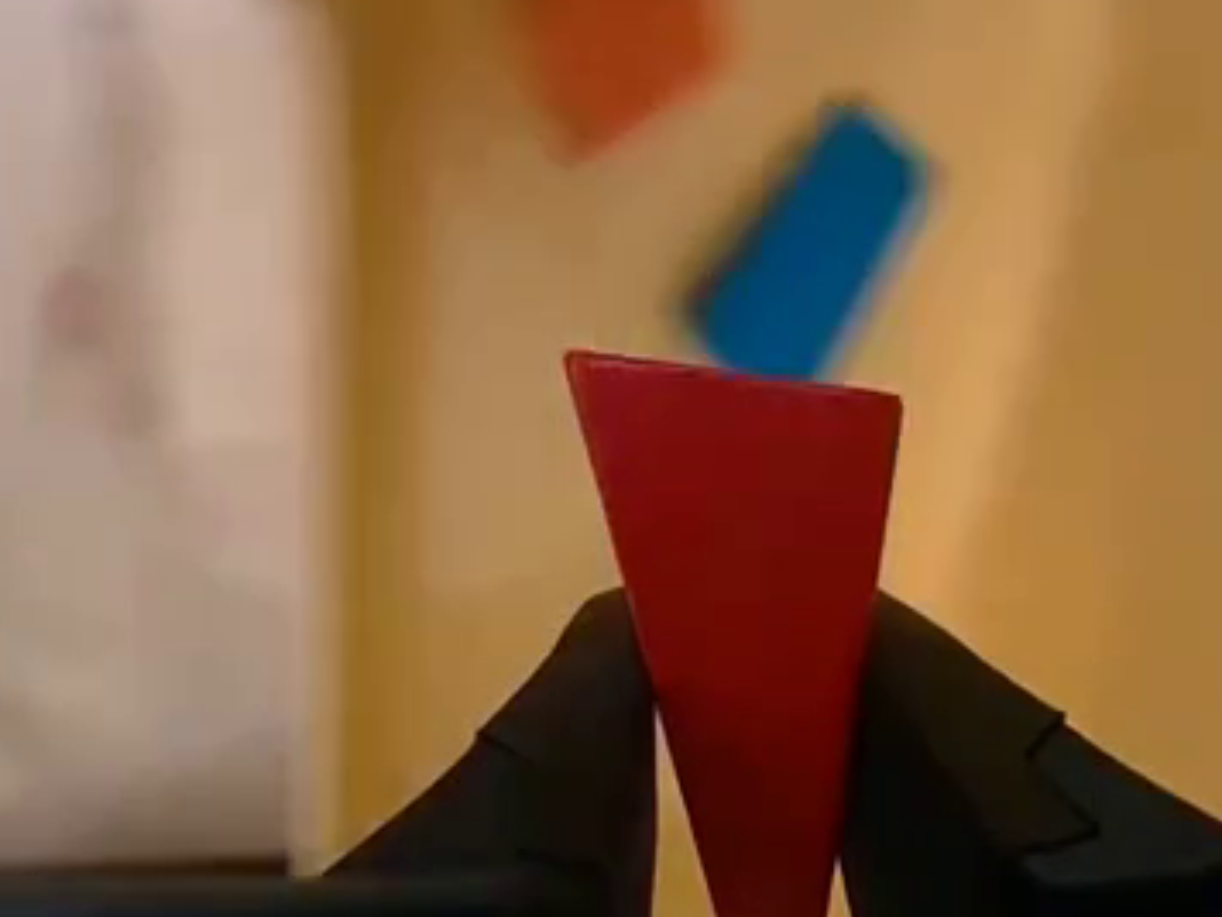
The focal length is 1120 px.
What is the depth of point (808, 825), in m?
0.085
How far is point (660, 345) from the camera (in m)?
0.260
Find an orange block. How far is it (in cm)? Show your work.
Location: (629, 25)
Opposite edges: (519, 73), (721, 5)
Size in the image = √((721 - 519)² + (73 - 5)²) = 213 px
True size ≈ 4.4 cm
Distance = focal length · true size / size in the image = 1120 · 4.4 / 213 = 23.1 cm
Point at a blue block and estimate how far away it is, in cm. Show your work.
Location: (811, 242)
Opposite edges: (756, 204), (865, 287)
Size in the image = √((865 - 756)² + (287 - 204)²) = 137 px
True size ≈ 3.0 cm
Distance = focal length · true size / size in the image = 1120 · 3.0 / 137 = 24.5 cm
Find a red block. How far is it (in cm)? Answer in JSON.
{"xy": [736, 589], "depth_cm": 8.0}
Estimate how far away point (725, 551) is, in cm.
8.0
